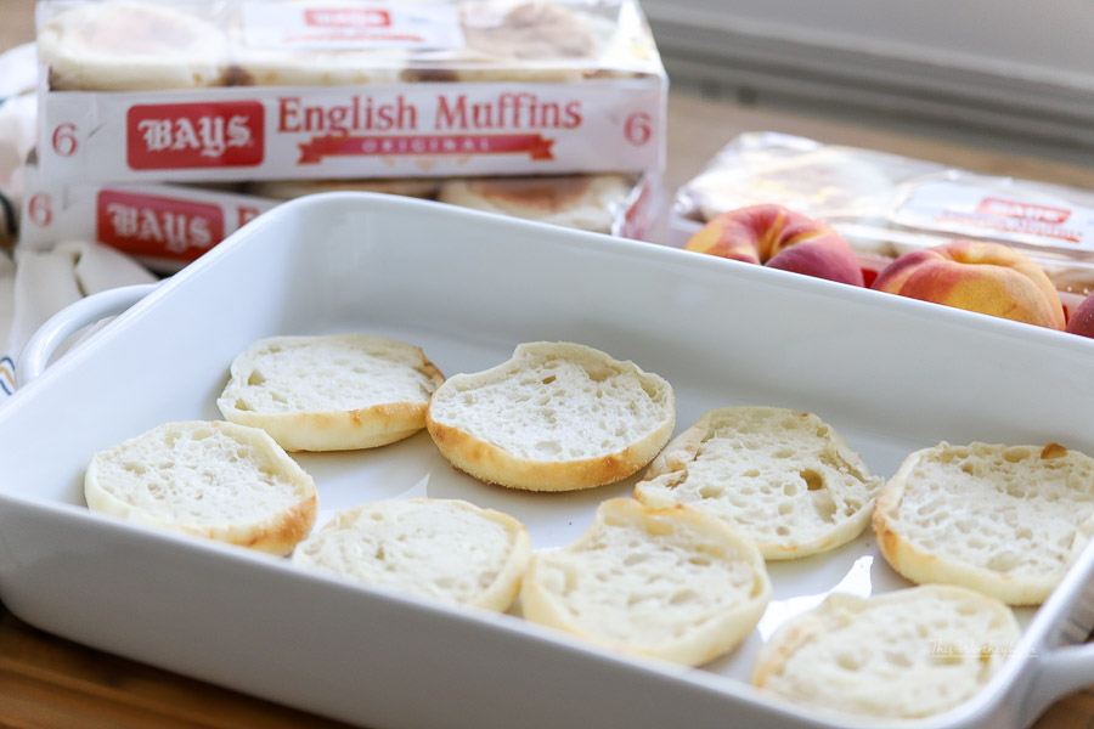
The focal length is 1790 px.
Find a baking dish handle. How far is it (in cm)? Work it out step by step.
Pixel: (73, 325)
Edge pixels: (15, 372), (157, 283)
Apparent size = sqrt((157 - 15)**2 + (372 - 283)**2) = 168 px
True size ~ 6.2 cm
Depth = focal length * true size / apparent size = 1790 * 6.2 / 168 = 66.1 cm
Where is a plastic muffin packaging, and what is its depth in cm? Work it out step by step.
Pixel: (232, 205)
Edge pixels: (23, 220), (660, 196)
Apparent size = sqrt((660 - 23)**2 + (220 - 196)**2) = 637 px
True size ~ 28.5 cm
Depth = focal length * true size / apparent size = 1790 * 28.5 / 637 = 80.1 cm
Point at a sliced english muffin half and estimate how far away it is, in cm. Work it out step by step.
Pixel: (889, 651)
Edge pixels: (753, 671), (1018, 634)
Apparent size = sqrt((1018 - 753)**2 + (671 - 634)**2) = 268 px
True size ~ 8.2 cm
Depth = focal length * true size / apparent size = 1790 * 8.2 / 268 = 54.8 cm
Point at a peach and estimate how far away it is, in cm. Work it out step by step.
Pixel: (976, 282)
Edge pixels: (881, 270), (1059, 297)
Apparent size = sqrt((1059 - 881)**2 + (297 - 270)**2) = 180 px
True size ~ 6.9 cm
Depth = focal length * true size / apparent size = 1790 * 6.9 / 180 = 68.6 cm
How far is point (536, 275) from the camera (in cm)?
72.0
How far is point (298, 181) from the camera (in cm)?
80.2
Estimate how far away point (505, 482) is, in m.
0.65
